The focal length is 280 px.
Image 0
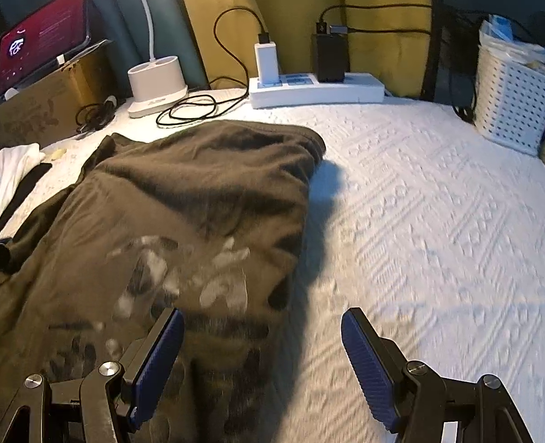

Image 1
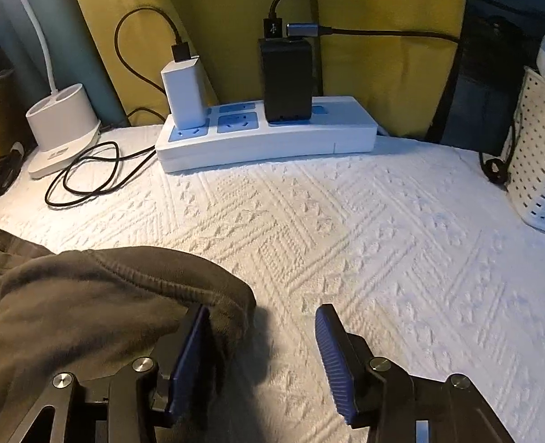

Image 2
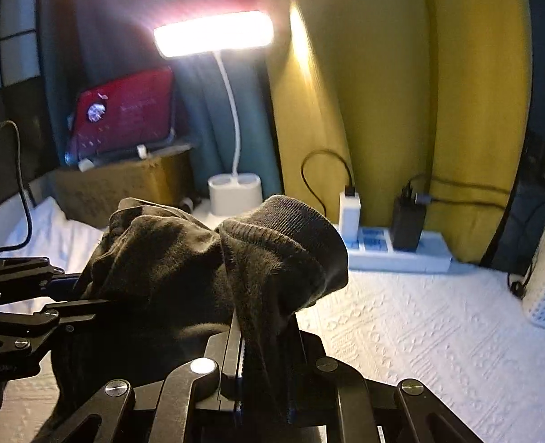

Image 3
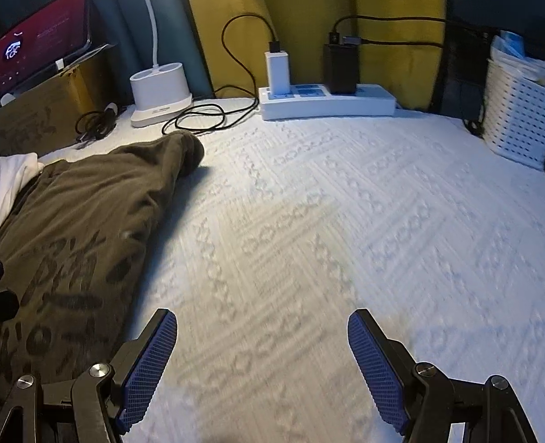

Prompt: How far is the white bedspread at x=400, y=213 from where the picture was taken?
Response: about 0.210 m

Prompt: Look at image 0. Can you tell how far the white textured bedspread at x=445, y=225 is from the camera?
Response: about 0.181 m

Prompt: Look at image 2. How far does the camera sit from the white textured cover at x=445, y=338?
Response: about 0.252 m

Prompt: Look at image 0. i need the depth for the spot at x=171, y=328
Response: about 0.097 m

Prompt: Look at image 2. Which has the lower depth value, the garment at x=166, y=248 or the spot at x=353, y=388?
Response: the spot at x=353, y=388

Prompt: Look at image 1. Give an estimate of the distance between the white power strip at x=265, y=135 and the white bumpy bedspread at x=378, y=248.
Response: about 0.119 m

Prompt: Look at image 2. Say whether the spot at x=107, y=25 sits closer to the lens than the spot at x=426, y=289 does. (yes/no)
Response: no

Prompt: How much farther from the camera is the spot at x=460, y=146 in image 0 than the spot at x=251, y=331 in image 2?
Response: 0.166 m

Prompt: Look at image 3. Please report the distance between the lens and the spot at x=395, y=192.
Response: about 0.229 m

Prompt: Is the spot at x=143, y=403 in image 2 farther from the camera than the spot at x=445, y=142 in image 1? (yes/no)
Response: no

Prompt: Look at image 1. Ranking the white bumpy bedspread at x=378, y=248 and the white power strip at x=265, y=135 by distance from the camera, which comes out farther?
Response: the white power strip

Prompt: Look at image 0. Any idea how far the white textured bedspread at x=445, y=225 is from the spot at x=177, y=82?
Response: about 0.443 m

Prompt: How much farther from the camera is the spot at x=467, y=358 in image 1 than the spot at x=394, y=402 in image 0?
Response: 0.045 m

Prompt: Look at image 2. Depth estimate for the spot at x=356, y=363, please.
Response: about 0.247 m

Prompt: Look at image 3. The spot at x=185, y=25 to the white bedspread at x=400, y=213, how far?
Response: about 0.396 m

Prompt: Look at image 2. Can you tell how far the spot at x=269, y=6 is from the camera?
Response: about 0.270 m

